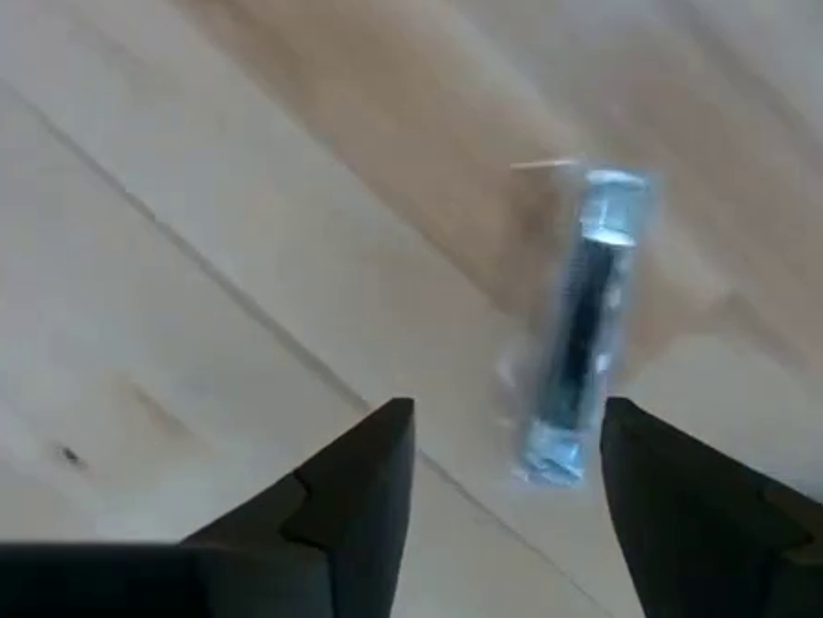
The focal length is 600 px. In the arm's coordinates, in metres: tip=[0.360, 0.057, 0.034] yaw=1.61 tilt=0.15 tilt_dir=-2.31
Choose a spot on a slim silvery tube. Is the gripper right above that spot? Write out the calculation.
Slim silvery tube: at (579, 328)
Where the gripper would land: (512, 348)
Offset right in the image ~ 0.016 m
Offset up in the image ~ 0.006 m
Image right, in the arm's axes = (cos(yaw), sin(yaw)) = (cos(1.61), sin(1.61)) = (-0.039, 0.999)
Image up, in the arm's axes = (-sin(yaw), cos(yaw)) = (-0.999, -0.039)
Move = offset right * image right + offset up * image up = 0.016 * (-0.039, 0.999) + 0.006 * (-0.999, -0.039) = (-0.007, 0.016) m
New position = tip + move = (0.360, 0.057) + (-0.007, 0.016) = (0.353, 0.073) m
Distance to move = sqrt((-0.007)**2 + 0.016**2) = 0.017 m
Lined up (within 0.02 m)? 0.017 < 0.02, so yes
